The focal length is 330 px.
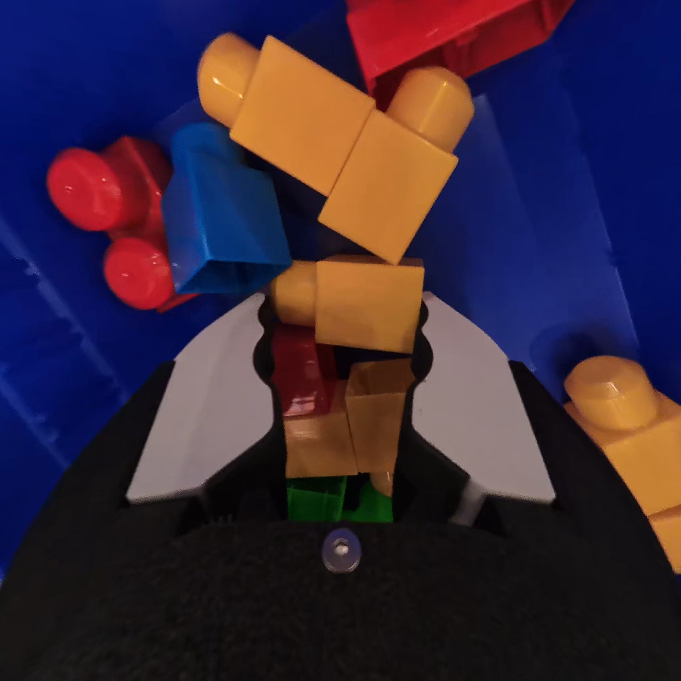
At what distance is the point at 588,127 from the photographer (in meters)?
0.11

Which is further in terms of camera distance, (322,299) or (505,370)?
(322,299)

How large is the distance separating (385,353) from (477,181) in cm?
8.4

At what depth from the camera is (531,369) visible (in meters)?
0.15

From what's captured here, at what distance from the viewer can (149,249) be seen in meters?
0.12

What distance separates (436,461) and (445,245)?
0.10 metres

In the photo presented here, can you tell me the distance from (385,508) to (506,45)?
0.19 m

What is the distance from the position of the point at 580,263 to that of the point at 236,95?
0.14 metres

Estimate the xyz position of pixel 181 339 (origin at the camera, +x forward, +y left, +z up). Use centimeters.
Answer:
(15.6, 7.4, 0.2)

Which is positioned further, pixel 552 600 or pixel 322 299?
pixel 322 299

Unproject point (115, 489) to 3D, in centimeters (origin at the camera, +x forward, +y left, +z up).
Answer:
(6.4, 4.1, -2.7)

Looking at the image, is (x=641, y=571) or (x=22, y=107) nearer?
(x=641, y=571)

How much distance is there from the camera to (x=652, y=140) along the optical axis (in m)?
0.09

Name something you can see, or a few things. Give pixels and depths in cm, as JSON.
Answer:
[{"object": "single-stud yellow plastic block", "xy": [362, 305], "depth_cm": 11.8}, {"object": "blue block", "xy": [221, 215], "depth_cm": 10.3}, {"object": "blue plastic bin", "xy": [59, 53], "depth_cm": 8.7}, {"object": "red two-stud block", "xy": [110, 219], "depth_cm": 11.4}]

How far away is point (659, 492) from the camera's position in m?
0.13

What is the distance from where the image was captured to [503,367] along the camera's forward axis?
0.289 ft

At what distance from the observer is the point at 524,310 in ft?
0.47

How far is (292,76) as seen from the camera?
94 mm
